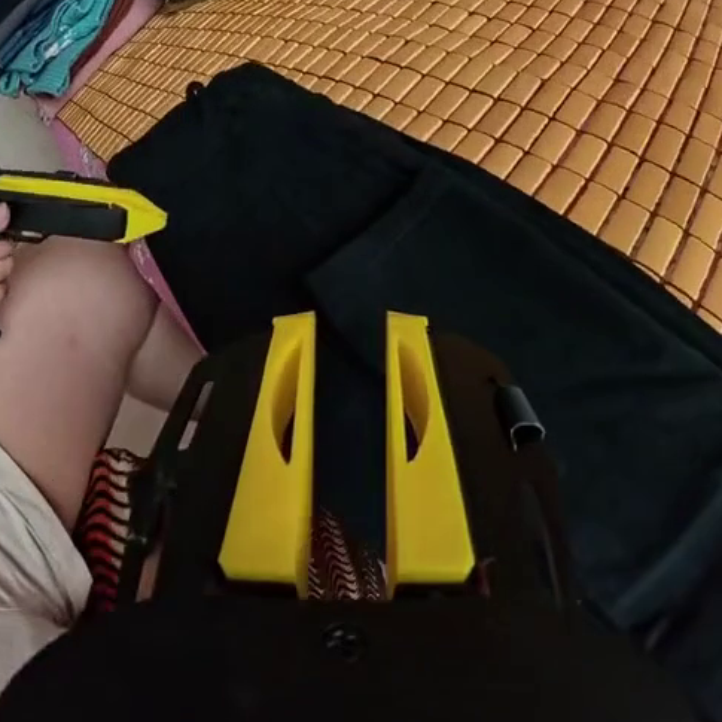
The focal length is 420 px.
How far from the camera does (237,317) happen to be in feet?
1.017

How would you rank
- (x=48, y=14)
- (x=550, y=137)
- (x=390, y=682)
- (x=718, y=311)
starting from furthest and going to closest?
1. (x=48, y=14)
2. (x=550, y=137)
3. (x=718, y=311)
4. (x=390, y=682)

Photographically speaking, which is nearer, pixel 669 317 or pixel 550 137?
pixel 669 317

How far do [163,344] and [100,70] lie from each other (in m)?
0.591

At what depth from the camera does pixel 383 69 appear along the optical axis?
13.51 inches

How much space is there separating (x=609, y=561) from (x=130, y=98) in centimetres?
74.7

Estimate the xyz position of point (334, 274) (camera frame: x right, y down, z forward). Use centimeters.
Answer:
(-1.8, -5.9, 28.0)

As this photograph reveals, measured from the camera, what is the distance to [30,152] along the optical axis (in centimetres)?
99.5

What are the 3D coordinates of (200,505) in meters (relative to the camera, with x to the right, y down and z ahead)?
(-0.028, 0.026, 0.069)

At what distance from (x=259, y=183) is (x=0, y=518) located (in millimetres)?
343

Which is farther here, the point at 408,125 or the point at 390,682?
the point at 408,125

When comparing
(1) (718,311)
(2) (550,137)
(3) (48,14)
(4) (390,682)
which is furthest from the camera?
(3) (48,14)

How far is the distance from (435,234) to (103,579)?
37.5 cm

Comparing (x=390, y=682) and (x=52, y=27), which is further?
(x=52, y=27)

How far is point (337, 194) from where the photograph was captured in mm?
309

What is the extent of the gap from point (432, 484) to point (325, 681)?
39 millimetres

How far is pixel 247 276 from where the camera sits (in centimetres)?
31.6

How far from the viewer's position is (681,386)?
0.202m

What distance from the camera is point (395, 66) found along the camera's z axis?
1.114ft

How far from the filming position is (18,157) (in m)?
0.965

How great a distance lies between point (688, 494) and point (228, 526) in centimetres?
24.0

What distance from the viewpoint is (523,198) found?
0.262 metres

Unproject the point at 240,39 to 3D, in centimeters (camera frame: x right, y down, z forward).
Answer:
(-16.0, -42.5, 44.1)
